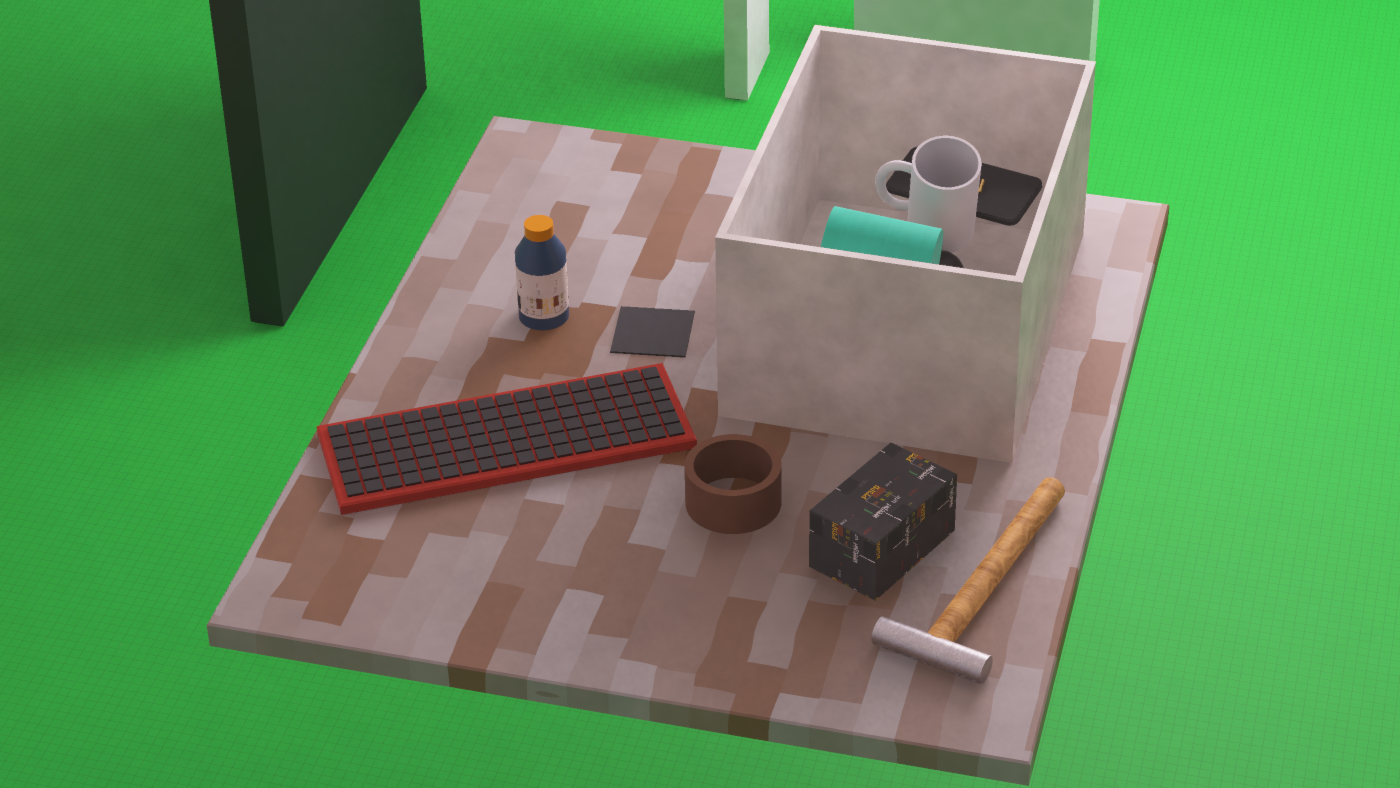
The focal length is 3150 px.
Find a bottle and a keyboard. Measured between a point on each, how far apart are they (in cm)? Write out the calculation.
Bottle: at (541, 276), depth ≈ 324.2 cm
Keyboard: at (504, 438), depth ≈ 311.8 cm
Difference in the image plane ≈ 16.8 cm
Depth difference = 324.2 − 311.8 = 12.4 cm
Distance = √(difference in the image plane² + depth difference²) = √(16.8² + 12.4²) = 20.9 cm
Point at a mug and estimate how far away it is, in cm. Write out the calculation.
Pixel: (939, 188)
Edges: (911, 221), (972, 145)
Size in pixels = √((972 − 911)² + (221 − 145)²) = 97 px
Real size ≈ 10.0 cm
Distance from the camera = focal length × real size / size in pixels = 3150 × 10.0 / 97 = 324.7 cm
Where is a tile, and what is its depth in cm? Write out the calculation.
Pixel: (652, 331)
Edges: (615, 329), (689, 334)
Size in pixels = √((689 − 615)² + (334 − 329)²) = 74 px
Real size ≈ 7.7 cm
Distance from the camera = focal length × real size / size in pixels = 3150 × 7.7 / 74 = 327.8 cm
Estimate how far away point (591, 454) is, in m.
3.101
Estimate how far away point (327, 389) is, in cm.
426.5
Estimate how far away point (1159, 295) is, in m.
4.403
